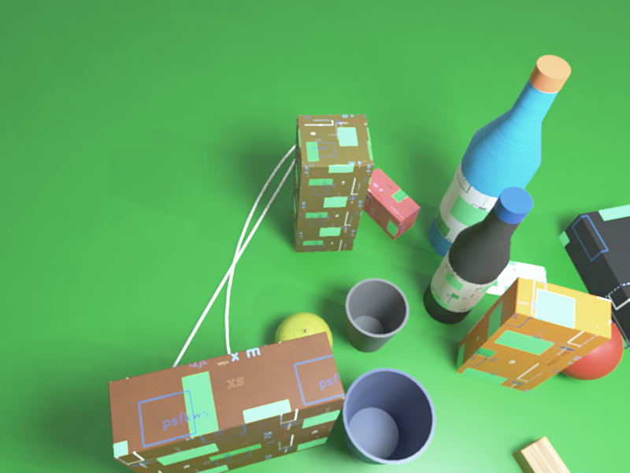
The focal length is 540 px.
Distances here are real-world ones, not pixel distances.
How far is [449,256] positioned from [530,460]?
0.231 metres

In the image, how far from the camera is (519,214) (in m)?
0.482

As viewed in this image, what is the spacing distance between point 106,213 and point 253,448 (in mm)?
389

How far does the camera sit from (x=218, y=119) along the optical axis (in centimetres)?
81.8

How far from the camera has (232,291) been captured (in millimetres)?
675

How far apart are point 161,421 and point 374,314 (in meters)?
0.325

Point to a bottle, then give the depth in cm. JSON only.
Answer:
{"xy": [498, 156], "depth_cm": 55.0}

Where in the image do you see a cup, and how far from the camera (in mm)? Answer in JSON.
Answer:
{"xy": [374, 314], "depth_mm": 659}

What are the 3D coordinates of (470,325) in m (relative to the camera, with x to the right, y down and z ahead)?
(0.195, 0.111, 0.674)

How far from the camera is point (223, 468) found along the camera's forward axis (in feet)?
1.795

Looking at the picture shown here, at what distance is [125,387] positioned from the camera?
408mm

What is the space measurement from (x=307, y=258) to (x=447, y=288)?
0.191 meters

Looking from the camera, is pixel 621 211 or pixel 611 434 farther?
pixel 621 211

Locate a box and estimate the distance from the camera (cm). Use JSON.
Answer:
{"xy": [227, 408], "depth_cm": 40.5}

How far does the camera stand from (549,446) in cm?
57.8

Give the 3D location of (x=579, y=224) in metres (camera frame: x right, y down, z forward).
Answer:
(0.346, -0.016, 0.702)

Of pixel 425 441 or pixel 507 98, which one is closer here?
pixel 425 441

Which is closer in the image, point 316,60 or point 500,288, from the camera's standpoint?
point 500,288

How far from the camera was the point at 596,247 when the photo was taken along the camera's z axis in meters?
0.678

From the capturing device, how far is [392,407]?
0.591 metres
